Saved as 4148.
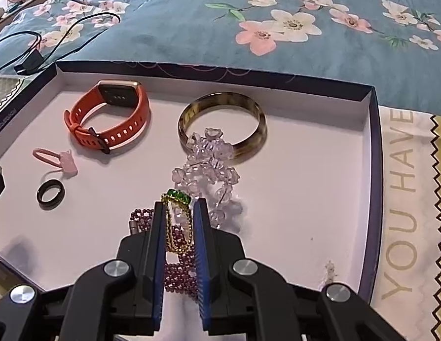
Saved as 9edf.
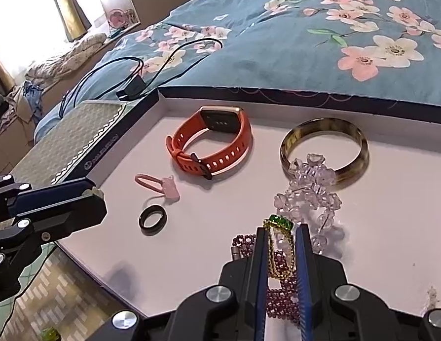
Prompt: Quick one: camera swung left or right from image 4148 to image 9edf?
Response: Left

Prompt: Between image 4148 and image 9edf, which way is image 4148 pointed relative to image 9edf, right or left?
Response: Right

